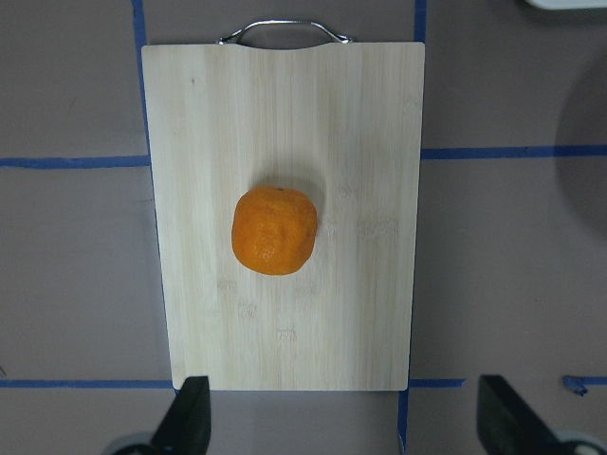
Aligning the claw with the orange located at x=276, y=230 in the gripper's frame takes 0.036 meters left and 0.037 meters up.
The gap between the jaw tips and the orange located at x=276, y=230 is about 0.195 meters.
